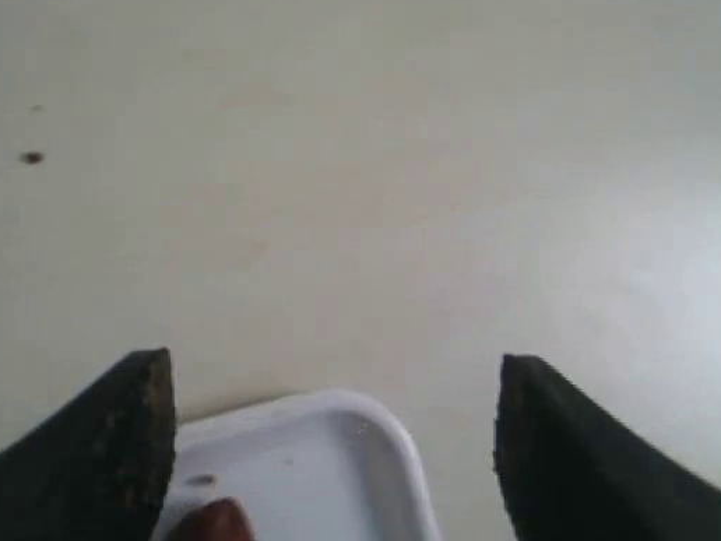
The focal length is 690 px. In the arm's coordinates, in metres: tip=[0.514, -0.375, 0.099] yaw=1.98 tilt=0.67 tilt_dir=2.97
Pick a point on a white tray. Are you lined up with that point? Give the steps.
White tray: at (320, 467)
Going straight down, the gripper lands at: (200, 378)
Error right in the image ≈ 0.040 m
Error up in the image ≈ -0.029 m
Image right, in the arm's axes = (cos(yaw), sin(yaw)) = (cos(1.98), sin(1.98)) = (-0.398, 0.917)
Image up, in the arm's axes = (-sin(yaw), cos(yaw)) = (-0.917, -0.398)
Move = error right × image right + error up × image up = 0.040 × (-0.398, 0.917) + (-0.029) × (-0.917, -0.398) = (0.011, 0.048) m
Target = tip + move = (0.514, -0.375) + (0.011, 0.048) = (0.525, -0.327) m
Length of the move = √(0.011² + 0.048²) = 0.049 m
Lined up (within 0.02 m)? 0.049 ≥ 0.02, so no
